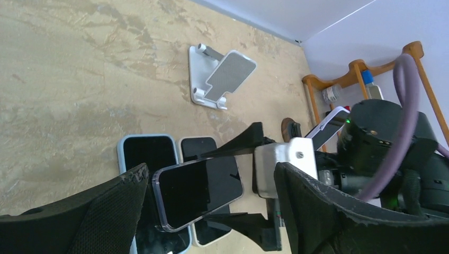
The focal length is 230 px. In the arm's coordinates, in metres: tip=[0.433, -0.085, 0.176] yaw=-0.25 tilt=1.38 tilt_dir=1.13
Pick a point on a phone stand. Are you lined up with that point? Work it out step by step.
Phone stand: pixel (220, 71)
Spot straight below the gripper: (119, 199)
Gap right in the picture ~ 0.083 m
Gap up in the picture ~ 0.187 m
Picture right, in the arm's axes = (cos(yaw), sin(yaw)) = (cos(-0.25), sin(-0.25)) = (0.969, -0.247)
Picture up, in the arm's axes = (-sin(yaw), cos(yaw)) = (0.247, 0.969)
Move = gap right * picture right + gap up * picture up = 0.083 * (0.969, -0.247) + 0.187 * (0.247, 0.969) = (0.127, 0.161) m
Target = tip + move = (0.433, -0.085) + (0.127, 0.161) = (0.560, 0.076) m
Length of the move = sqrt(0.127**2 + 0.161**2) = 0.205 m
Lined up (within 0.02 m)? 0.205 >= 0.02, so no
